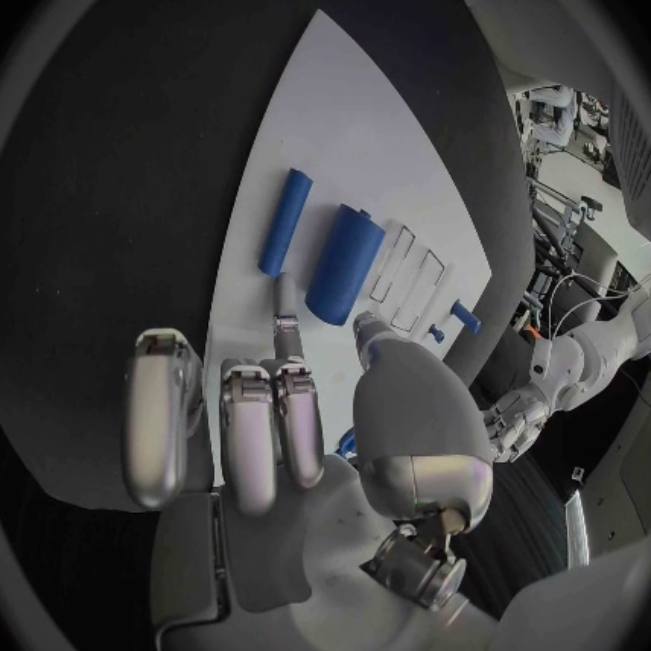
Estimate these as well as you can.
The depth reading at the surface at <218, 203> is 10.1 centimeters.
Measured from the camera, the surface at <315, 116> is 9.8 centimeters away.
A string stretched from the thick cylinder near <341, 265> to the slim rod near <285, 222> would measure 3.9 centimeters.
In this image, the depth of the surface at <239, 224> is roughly 10.9 centimeters.
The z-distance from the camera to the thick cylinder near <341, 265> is 12.3 centimeters.
